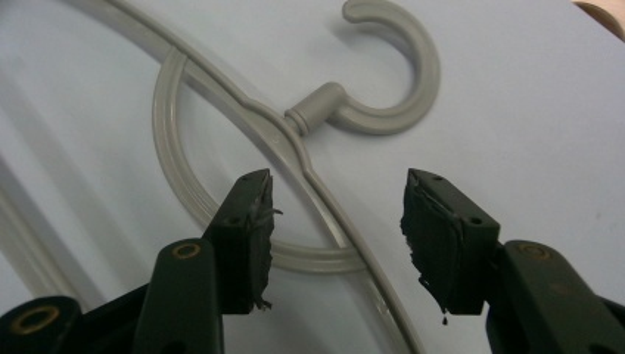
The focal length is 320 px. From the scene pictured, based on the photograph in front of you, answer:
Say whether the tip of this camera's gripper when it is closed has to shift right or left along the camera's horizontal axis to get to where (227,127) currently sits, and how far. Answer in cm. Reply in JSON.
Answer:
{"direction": "left", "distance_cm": 4.7}

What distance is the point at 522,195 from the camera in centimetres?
14.8

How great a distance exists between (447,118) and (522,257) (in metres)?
0.10

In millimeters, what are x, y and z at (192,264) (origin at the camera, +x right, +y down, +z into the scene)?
(-24, 17, 63)

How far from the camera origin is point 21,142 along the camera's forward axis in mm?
138

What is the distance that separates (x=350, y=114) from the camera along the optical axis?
0.14m

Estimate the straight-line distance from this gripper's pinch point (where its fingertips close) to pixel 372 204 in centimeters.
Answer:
3.6

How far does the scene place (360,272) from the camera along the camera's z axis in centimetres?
13.6

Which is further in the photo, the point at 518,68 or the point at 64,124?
the point at 518,68

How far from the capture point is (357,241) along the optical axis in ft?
0.45

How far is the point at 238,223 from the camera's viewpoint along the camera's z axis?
7.1 cm

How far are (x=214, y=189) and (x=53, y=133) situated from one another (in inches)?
2.97

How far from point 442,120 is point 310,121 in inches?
2.60

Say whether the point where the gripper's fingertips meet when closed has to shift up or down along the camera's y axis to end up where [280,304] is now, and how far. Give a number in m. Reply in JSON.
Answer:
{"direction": "down", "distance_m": 0.046}

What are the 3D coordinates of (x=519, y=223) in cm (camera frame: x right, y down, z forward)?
(9.4, 2.1, 14.5)

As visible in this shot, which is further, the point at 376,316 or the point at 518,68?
the point at 518,68

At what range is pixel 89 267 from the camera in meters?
0.13

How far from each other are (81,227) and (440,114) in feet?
0.55

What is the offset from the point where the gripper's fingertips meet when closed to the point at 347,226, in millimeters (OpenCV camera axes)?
(6, 15, 26)

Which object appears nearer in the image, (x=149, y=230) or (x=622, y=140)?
(x=149, y=230)

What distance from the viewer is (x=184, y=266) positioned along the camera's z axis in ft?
0.20

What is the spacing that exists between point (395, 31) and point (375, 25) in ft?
0.04

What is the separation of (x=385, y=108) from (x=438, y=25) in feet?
0.19

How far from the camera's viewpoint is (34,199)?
13.4cm

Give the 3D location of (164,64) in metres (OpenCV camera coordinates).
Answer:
(-0.069, -0.053, 0.150)
